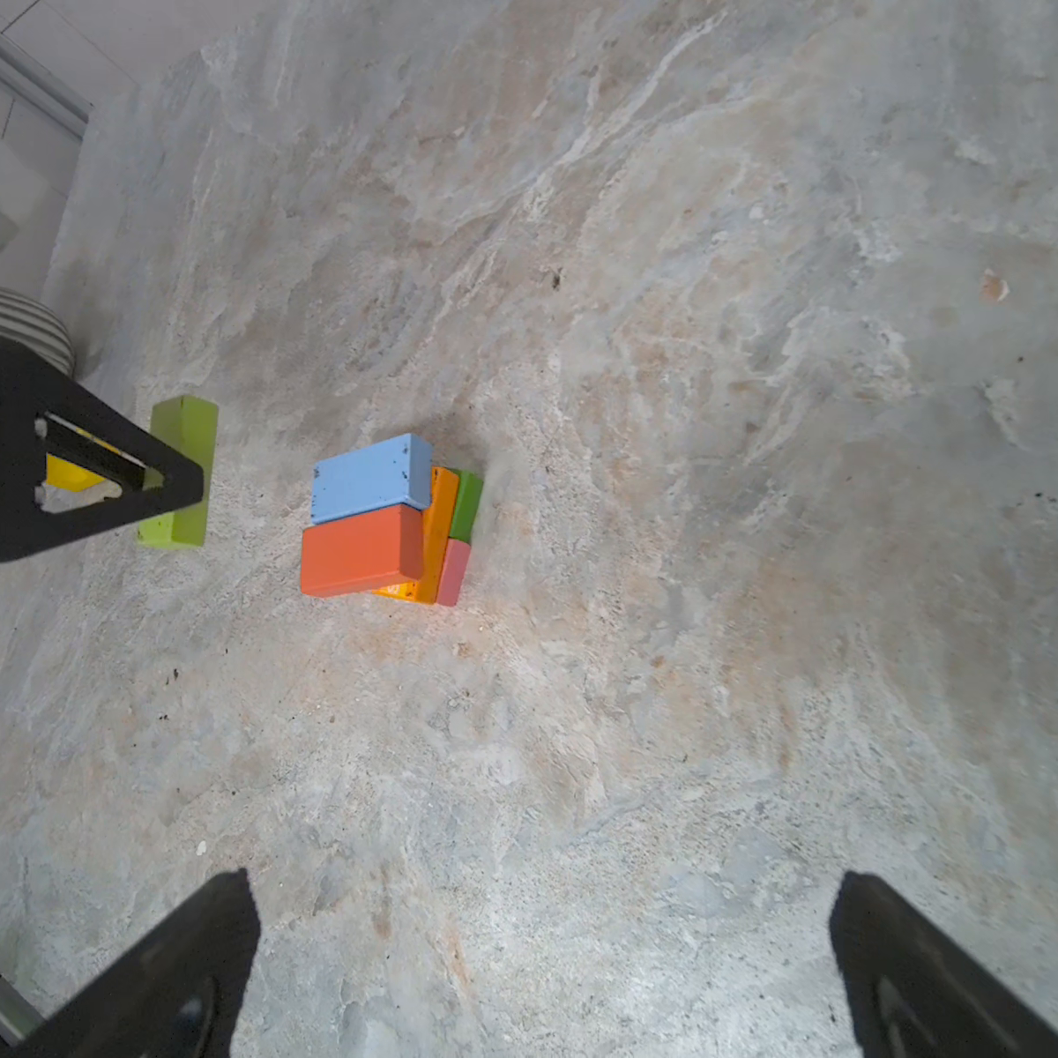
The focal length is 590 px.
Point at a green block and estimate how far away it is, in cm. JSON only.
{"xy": [466, 504], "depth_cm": 28.5}
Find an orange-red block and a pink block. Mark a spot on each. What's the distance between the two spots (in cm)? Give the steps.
Orange-red block: at (361, 553), depth ≈ 26.2 cm
Pink block: at (455, 567), depth ≈ 28.2 cm
Offset in the image plane ≈ 3.9 cm
Depth offset = 28.2 - 26.2 = 2.0 cm
Distance = √(offset in the image plane² + depth offset²) = √(3.9² + 2.0²) = 4.4 cm
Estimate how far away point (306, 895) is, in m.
0.299
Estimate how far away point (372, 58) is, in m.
0.399
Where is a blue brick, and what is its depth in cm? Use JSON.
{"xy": [372, 479], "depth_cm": 26.6}
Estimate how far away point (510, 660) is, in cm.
26.8
